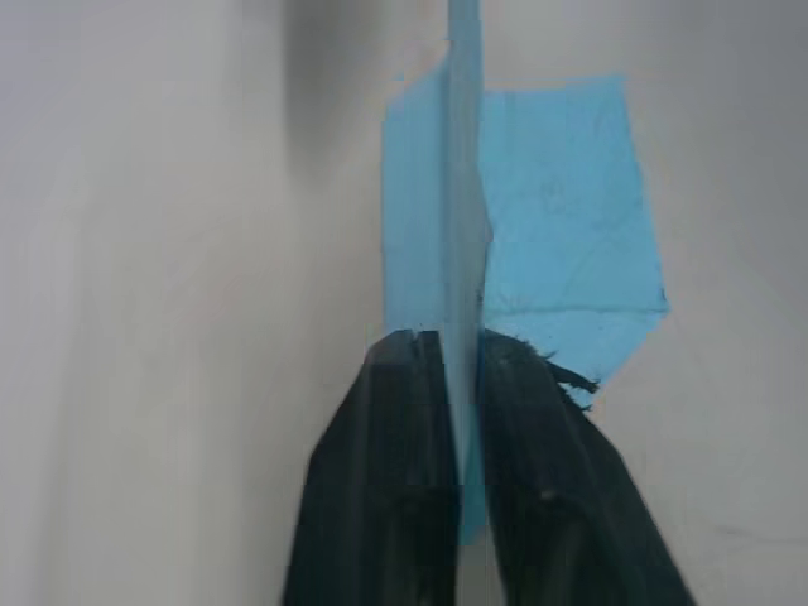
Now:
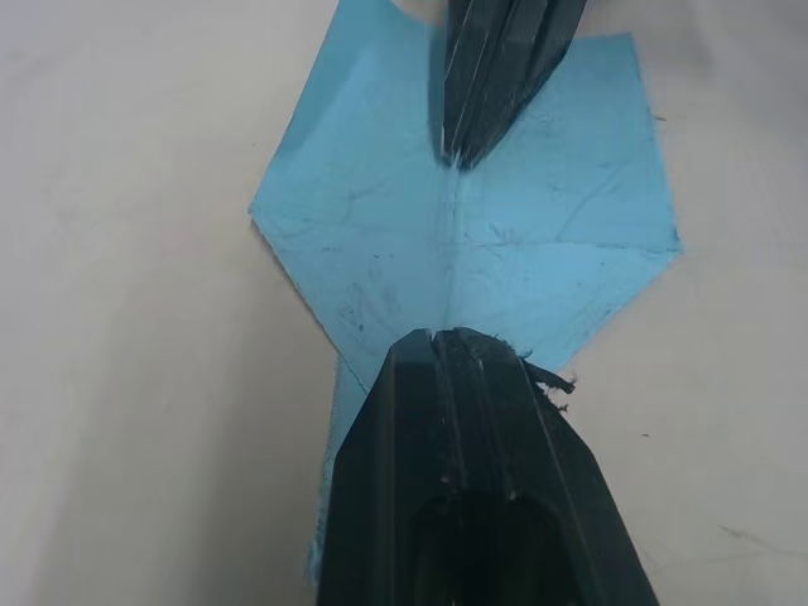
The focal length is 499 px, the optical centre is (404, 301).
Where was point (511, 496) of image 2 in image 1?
on the gripper
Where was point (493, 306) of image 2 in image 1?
hidden
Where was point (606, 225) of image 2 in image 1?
[605, 277]
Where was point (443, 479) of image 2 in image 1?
on the gripper
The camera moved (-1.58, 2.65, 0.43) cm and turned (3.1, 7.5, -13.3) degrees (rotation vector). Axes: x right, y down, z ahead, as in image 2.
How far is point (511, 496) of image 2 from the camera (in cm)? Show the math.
In image 1: it moves with the camera, so can't triangulate
Depth ≈ 5.5 cm
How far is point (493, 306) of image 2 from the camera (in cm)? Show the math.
In image 1: hidden, so can't triangulate
Depth ≈ 10.3 cm
